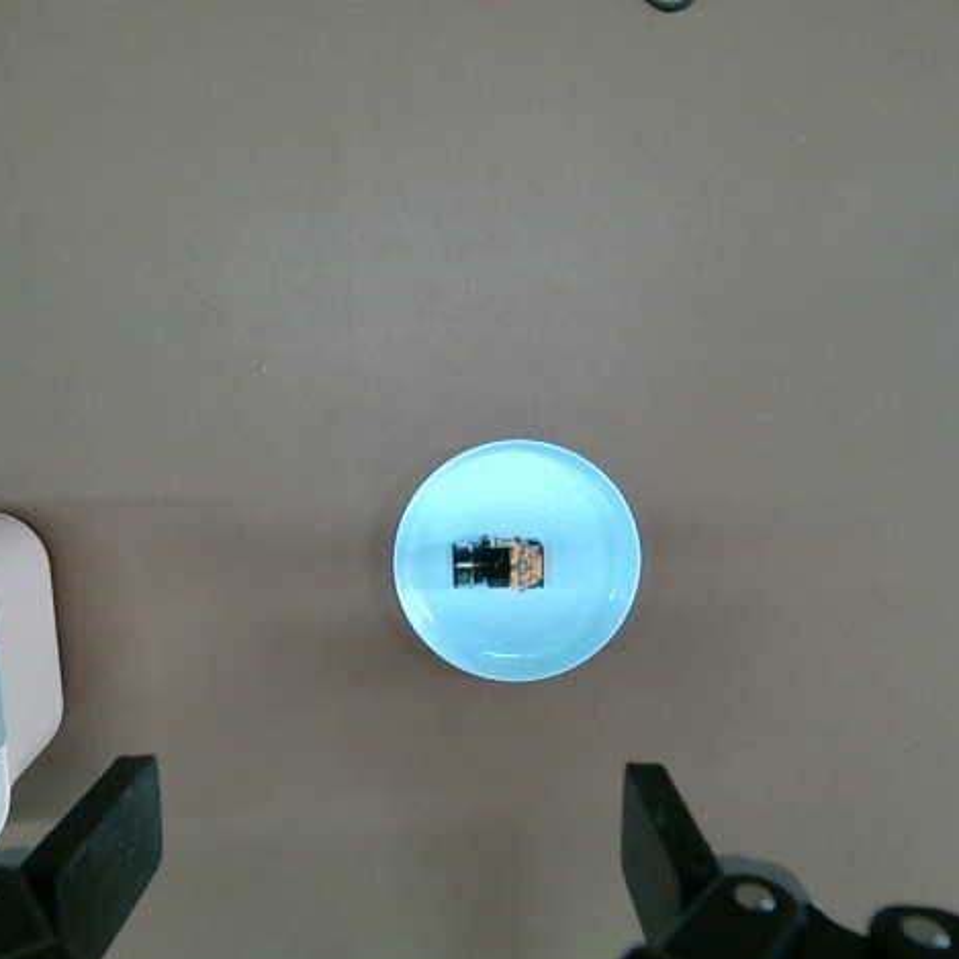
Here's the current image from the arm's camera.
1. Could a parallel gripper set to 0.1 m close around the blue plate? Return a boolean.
false
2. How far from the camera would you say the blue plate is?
about 0.599 m
